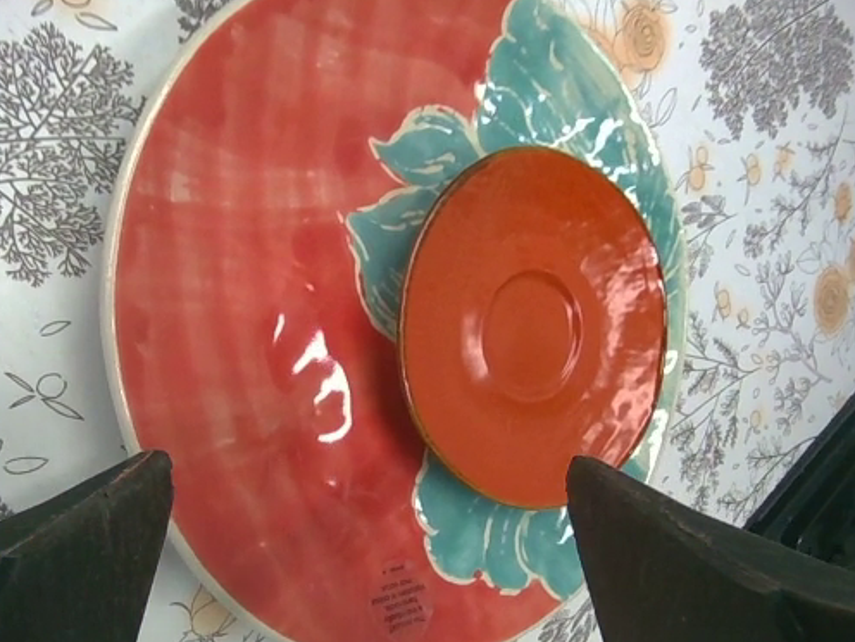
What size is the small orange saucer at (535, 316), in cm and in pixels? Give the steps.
Actual size ≈ 11.4 cm
Edge pixels: (511, 504), (555, 151)
Size in the image = √((555 - 511)² + (504 - 151)²) = 356 px
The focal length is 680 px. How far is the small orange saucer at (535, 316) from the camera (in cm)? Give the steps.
Distance = focal length · actual size / size in the image = 680 · 11.4 / 356 = 21.8 cm
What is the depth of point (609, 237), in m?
0.23
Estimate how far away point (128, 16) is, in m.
0.18
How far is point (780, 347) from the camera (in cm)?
35.6
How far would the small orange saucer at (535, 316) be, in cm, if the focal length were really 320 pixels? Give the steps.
Distance = focal length · actual size / size in the image = 320 · 11.4 / 356 = 10.2 cm
